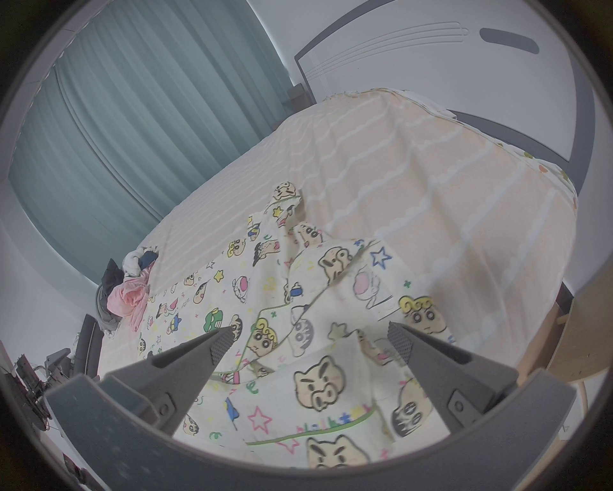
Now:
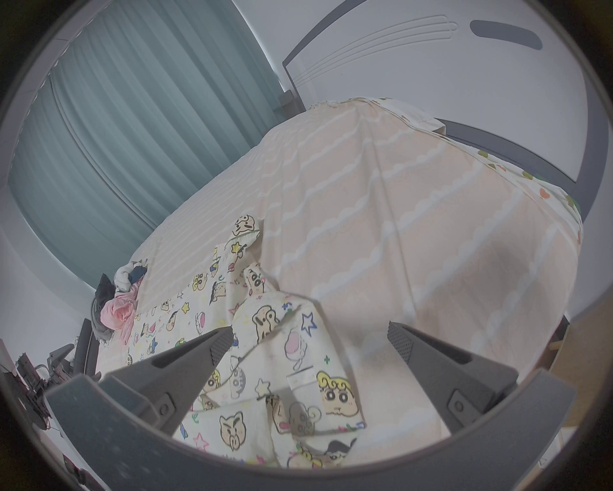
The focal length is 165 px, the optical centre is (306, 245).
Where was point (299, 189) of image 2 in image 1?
[339, 159]
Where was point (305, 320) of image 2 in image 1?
[376, 256]
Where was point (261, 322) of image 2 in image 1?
[331, 263]
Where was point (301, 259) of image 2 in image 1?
[355, 212]
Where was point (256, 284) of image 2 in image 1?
[312, 235]
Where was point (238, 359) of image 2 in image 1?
[304, 307]
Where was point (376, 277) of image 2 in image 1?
[429, 219]
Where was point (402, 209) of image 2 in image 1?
[438, 171]
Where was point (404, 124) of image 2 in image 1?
[425, 111]
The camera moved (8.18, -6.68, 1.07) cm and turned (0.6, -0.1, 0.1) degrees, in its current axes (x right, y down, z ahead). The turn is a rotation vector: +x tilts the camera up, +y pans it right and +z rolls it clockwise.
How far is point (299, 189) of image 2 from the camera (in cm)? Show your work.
Same point in image 1: (339, 159)
Lens distortion: too large to triangulate
Estimated depth ≈ 30.5 cm
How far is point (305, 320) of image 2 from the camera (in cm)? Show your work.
Same point in image 1: (376, 256)
Lens distortion: small
With the camera's turn undone = (376, 256) rotated by (-0.6, 0.1, -0.1) degrees = (376, 258)
Parallax in x = 376 - 305 = 71 px
Pixels from centre = 376 - 306 = 70 px
Depth = (focal length · move right - pixels from centre · move ahead) / parallax = (165 · 8.18 - 70 · 1.07) / 71 = (1349.7 - 74.9) / 71 = 1274.8 / 71 = 18.0 cm
